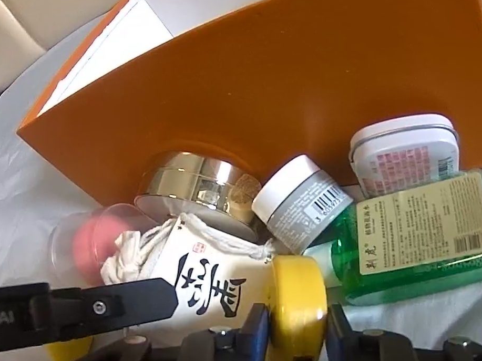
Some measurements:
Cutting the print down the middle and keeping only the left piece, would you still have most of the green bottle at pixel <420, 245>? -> No.
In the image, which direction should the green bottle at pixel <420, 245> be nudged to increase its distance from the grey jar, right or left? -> Right.
